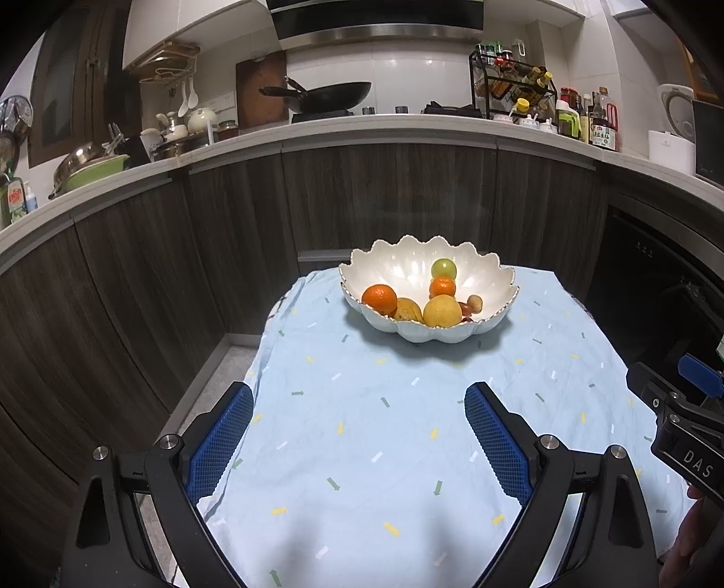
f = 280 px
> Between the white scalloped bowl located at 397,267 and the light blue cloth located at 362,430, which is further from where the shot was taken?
white scalloped bowl
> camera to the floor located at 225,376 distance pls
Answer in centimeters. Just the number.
98.3
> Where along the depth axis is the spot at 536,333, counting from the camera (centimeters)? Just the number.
37.2
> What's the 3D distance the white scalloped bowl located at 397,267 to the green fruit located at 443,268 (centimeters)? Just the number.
9.1
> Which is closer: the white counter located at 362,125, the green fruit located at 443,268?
green fruit
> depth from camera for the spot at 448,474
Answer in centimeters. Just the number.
21.6
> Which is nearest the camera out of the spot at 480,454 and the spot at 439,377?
spot at 480,454
